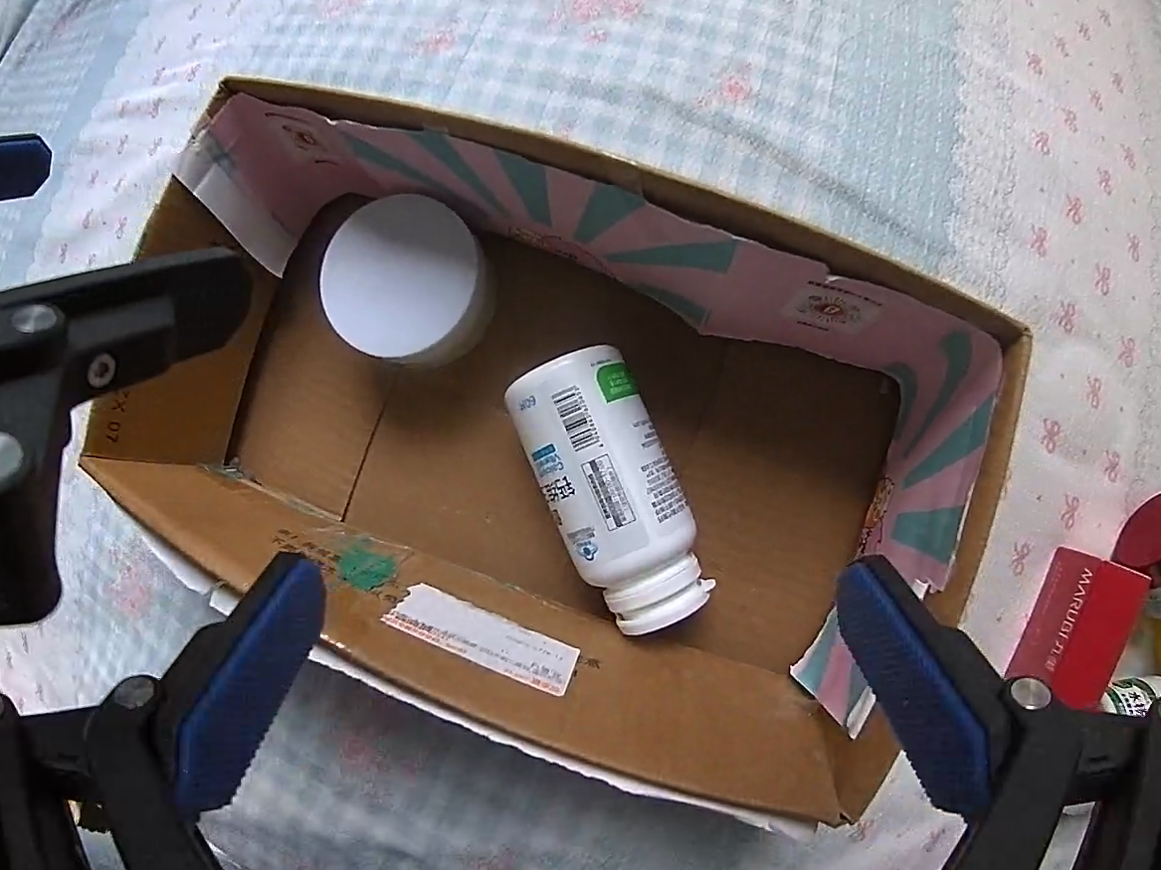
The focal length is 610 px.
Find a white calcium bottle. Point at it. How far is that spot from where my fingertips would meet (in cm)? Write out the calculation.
Where the fingertips would meet: at (580, 553), depth ≈ 12.9 cm
White calcium bottle: at (594, 450), depth ≈ 21.0 cm
Forward = object depth − fingertip depth = 21.0 − 12.9 = 8.1 cm
Right of the fingertips ≈ 0.5 cm
Down from the fingertips ≈ -1.4 cm
Distance = √(forward² + right² + down²) = √(8.1² + 0.5² + (-1.4)²) = 8.2 cm
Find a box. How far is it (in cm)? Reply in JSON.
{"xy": [279, 441], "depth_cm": 27.1}
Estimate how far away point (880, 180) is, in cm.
24.6
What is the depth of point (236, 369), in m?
0.260
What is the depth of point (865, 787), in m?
0.139
